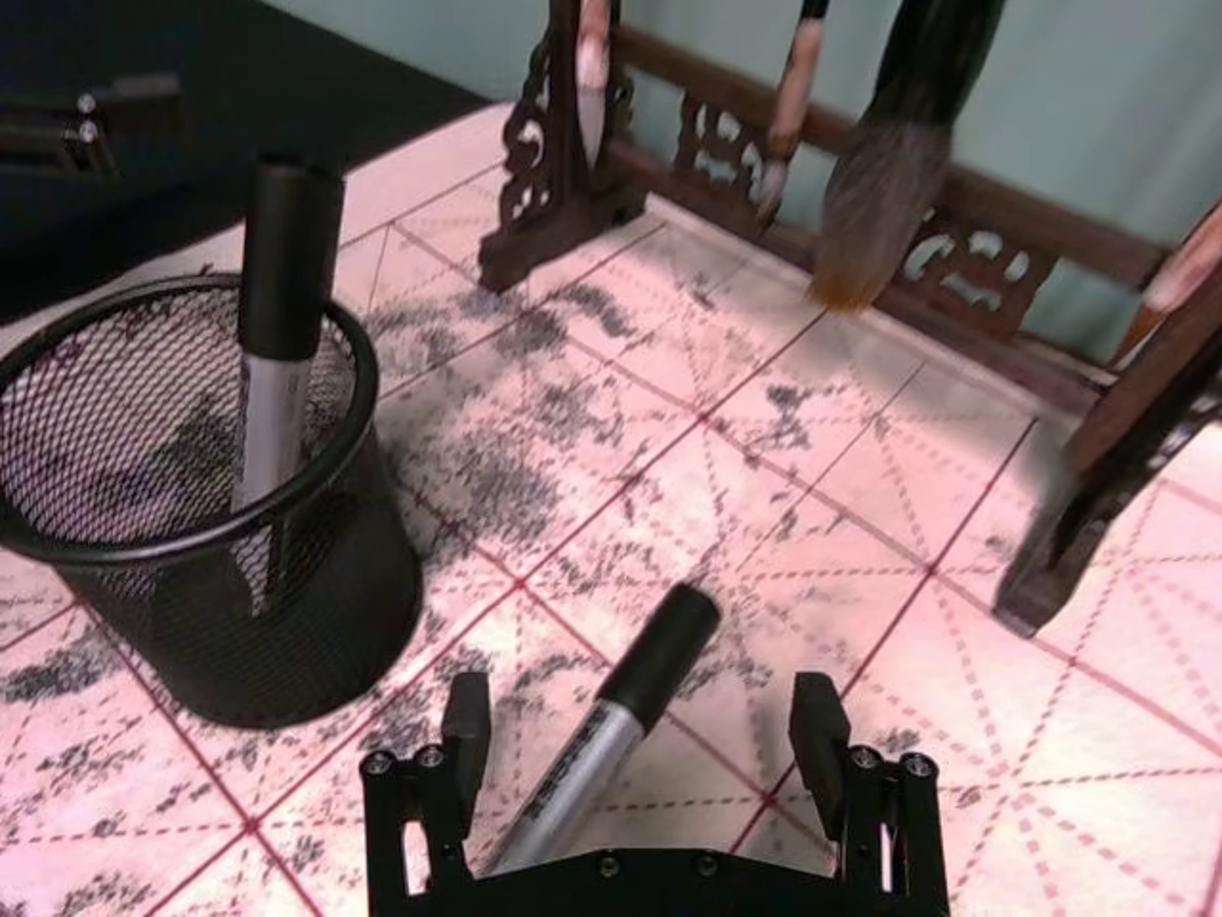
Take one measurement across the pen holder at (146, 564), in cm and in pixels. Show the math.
Real size ≈ 12.3 cm
Opposite edges: (153, 285), (245, 724)
Size in the image = √((245 - 153)² + (724 - 285)²) = 449 px
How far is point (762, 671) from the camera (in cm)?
23.3
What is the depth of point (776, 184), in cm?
26.6
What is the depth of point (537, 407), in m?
0.301
